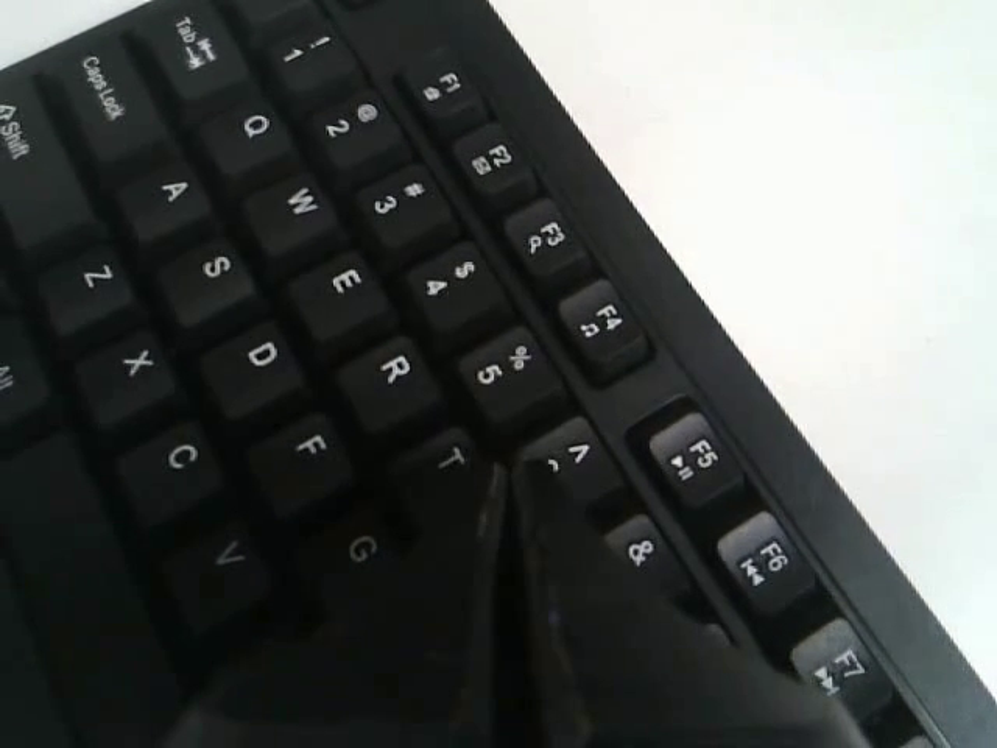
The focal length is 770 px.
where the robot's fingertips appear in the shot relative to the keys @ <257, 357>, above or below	below
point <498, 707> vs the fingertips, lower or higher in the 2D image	lower
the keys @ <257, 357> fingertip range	6 centimetres
